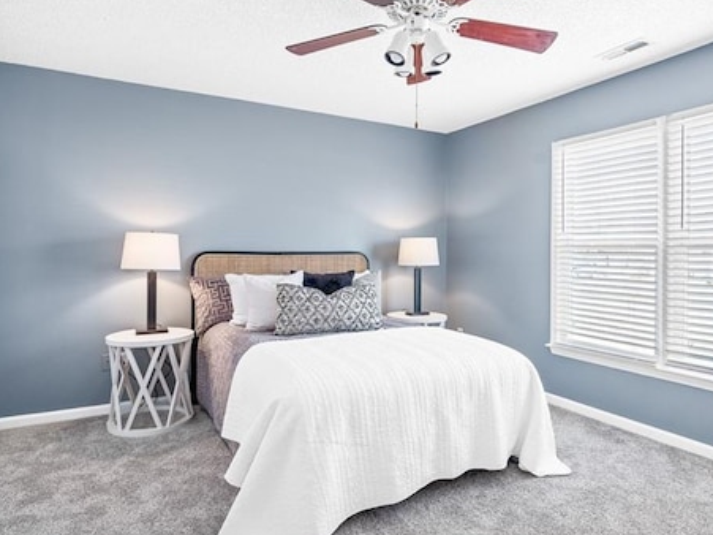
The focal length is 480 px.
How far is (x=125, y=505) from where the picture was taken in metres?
2.42

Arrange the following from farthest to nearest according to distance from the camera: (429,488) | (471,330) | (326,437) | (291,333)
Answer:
(471,330) → (291,333) → (429,488) → (326,437)

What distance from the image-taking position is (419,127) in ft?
16.6

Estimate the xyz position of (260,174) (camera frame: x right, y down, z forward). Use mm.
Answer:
(-855, -830, 4356)

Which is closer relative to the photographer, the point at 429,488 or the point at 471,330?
the point at 429,488

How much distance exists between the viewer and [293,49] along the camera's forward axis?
7.72 feet

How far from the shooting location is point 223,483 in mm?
2648

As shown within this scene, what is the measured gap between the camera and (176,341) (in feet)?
11.2

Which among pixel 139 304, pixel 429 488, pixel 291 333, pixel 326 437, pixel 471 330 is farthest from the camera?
pixel 471 330

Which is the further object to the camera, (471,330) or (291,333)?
(471,330)

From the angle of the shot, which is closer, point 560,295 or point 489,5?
point 489,5

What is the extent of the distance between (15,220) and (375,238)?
2.97 metres

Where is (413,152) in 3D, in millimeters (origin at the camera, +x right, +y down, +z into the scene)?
(616, -1229, 5134)

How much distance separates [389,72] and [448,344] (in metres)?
2.02

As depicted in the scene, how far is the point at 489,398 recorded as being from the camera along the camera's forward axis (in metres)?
2.56

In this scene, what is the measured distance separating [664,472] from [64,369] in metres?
4.08

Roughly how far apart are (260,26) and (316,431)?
225 centimetres

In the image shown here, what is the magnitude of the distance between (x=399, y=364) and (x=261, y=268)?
219cm

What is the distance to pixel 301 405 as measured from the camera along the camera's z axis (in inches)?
81.7

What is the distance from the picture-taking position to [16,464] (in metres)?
2.90

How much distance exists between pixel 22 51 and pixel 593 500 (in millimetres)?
4351

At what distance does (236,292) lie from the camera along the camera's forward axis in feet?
12.2

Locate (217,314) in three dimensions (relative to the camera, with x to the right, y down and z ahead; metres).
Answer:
(-1.08, 0.36, 3.81)
